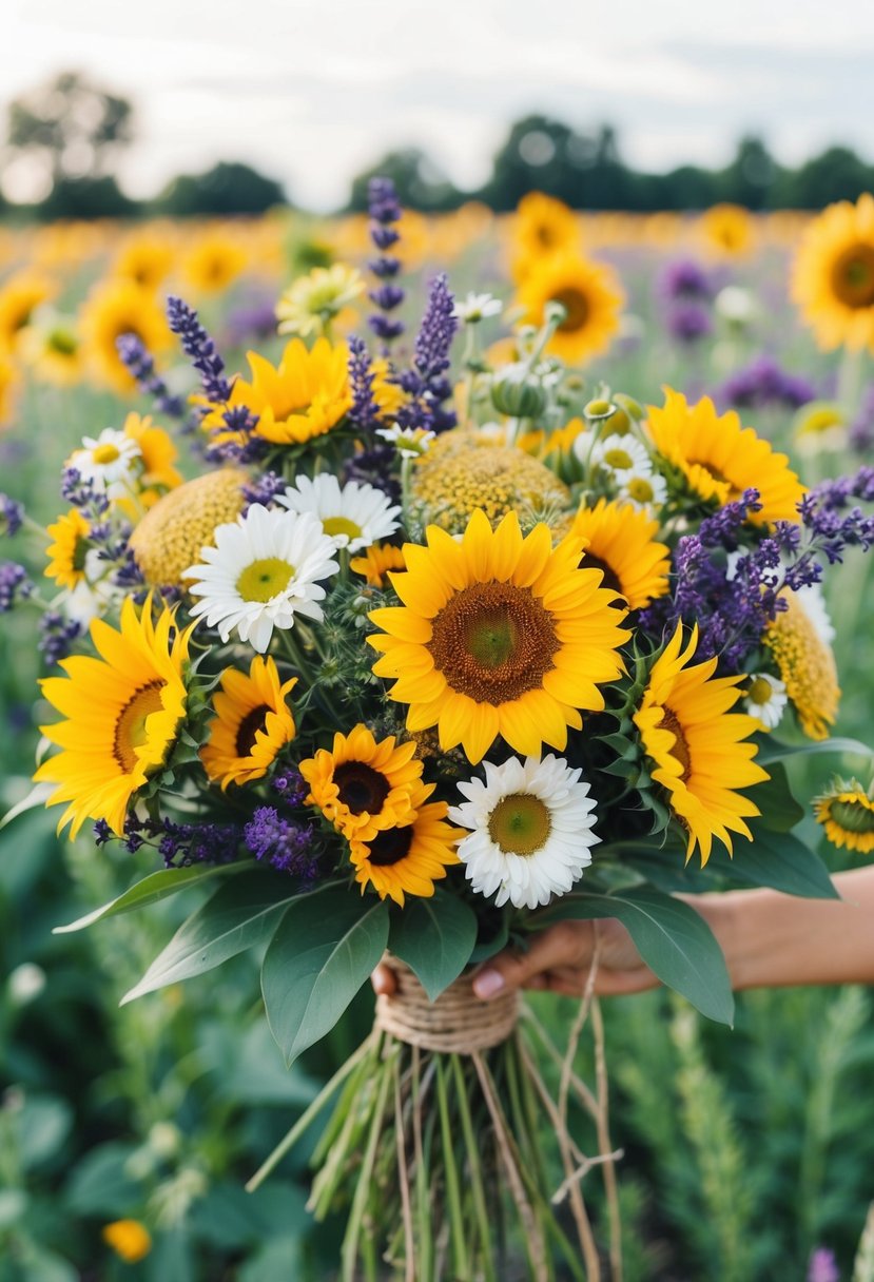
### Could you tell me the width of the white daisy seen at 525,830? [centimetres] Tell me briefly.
About 7.0 centimeters, judging by the image.

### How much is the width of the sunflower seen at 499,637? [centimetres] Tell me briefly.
My estimate is 10.5 centimeters.

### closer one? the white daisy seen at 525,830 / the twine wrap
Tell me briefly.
The white daisy, it seems.

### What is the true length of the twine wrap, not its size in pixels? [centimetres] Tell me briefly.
Best guess, 7.4 centimeters.

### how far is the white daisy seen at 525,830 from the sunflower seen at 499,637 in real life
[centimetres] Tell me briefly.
Roughly 8.7 centimeters in a straight line.

